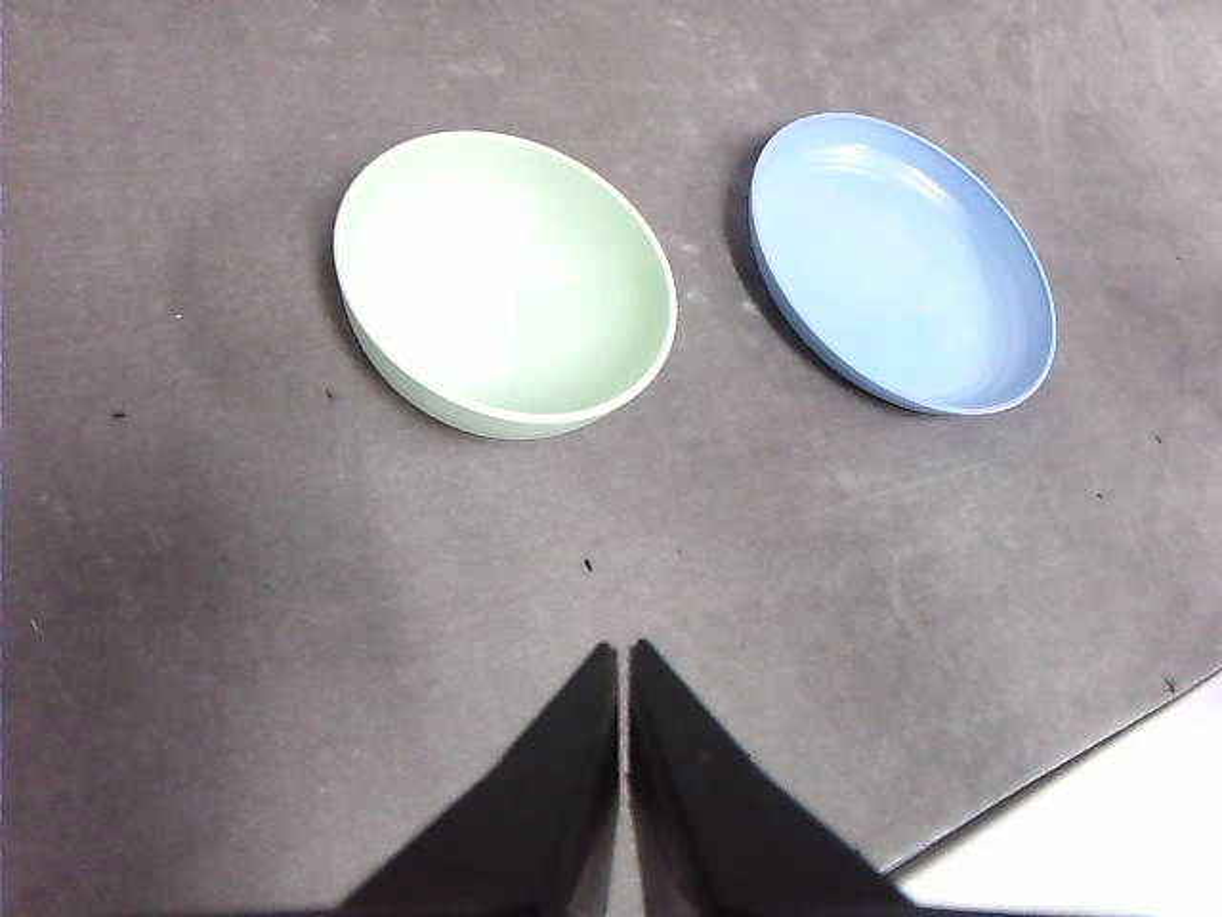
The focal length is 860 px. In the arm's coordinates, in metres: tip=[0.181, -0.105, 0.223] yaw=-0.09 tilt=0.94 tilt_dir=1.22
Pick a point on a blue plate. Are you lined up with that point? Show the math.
Blue plate: pixel (902, 260)
Spot straight below the gripper: (423, 850)
Error right in the picture ~ 0.239 m
Error up in the picture ~ 0.328 m
Picture right, in the arm's axes = (cos(yaw), sin(yaw)) = (cos(-0.09), sin(-0.09)) = (0.996, -0.090)
Picture up, in the arm's axes = (-sin(yaw), cos(yaw)) = (0.090, 0.996)
Move = error right * picture right + error up * picture up = 0.239 * (0.996, -0.090) + 0.328 * (0.090, 0.996) = (0.268, 0.305) m
Target = tip + move = (0.181, -0.105) + (0.268, 0.305) = (0.449, 0.200) m
Distance to move = sqrt(0.268**2 + 0.305**2) = 0.406 m
Lined up (within 0.02 m)? 0.406 >= 0.02, so no
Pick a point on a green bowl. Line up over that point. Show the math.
Green bowl: pixel (506, 279)
Spot straight below the gripper: (423, 850)
Error right in the picture ~ 0.006 m
Error up in the picture ~ 0.234 m
Picture right, in the arm's axes = (cos(yaw), sin(yaw)) = (cos(-0.09), sin(-0.09)) = (0.996, -0.090)
Picture up, in the arm's axes = (-sin(yaw), cos(yaw)) = (0.090, 0.996)
Move = error right * picture right + error up * picture up = 0.006 * (0.996, -0.090) + 0.234 * (0.090, 0.996) = (0.027, 0.233) m
Target = tip + move = (0.181, -0.105) + (0.027, 0.233) = (0.208, 0.128) m
Distance to move = sqrt(0.027**2 + 0.233**2) = 0.235 m
Lined up before moving (within 0.02 m)? 0.235 >= 0.02, so no
